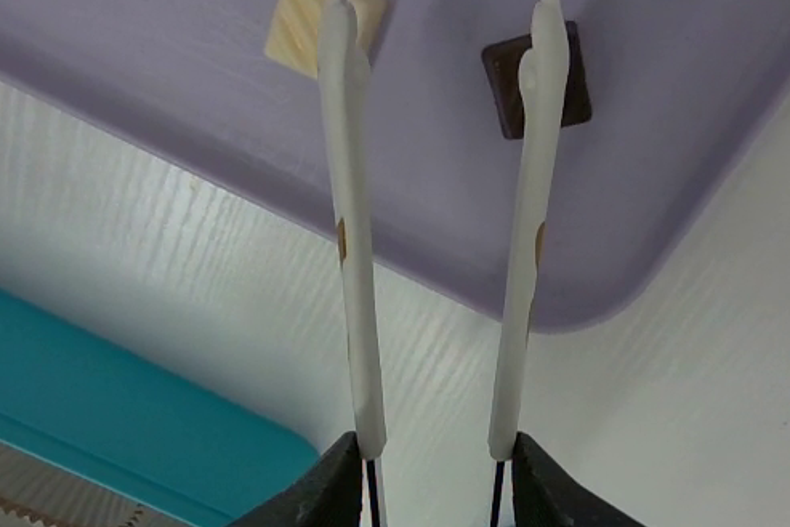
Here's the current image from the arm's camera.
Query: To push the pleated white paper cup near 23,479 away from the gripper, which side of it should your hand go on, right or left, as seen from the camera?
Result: Right.
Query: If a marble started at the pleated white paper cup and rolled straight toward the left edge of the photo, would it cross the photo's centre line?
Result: No.
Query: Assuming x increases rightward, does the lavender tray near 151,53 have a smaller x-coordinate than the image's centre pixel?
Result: Yes.
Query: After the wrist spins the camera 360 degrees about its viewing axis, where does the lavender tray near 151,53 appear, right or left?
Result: Left.
